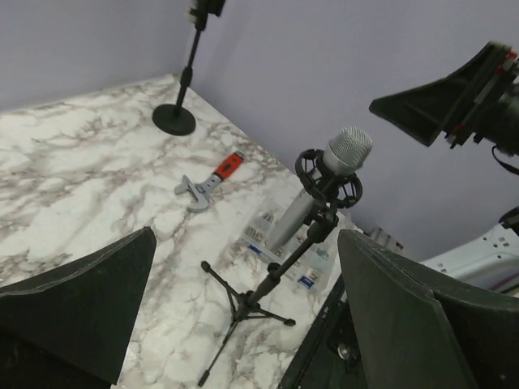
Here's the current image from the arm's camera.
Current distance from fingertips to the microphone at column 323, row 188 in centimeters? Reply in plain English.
I'd put it at 25.5 centimeters.

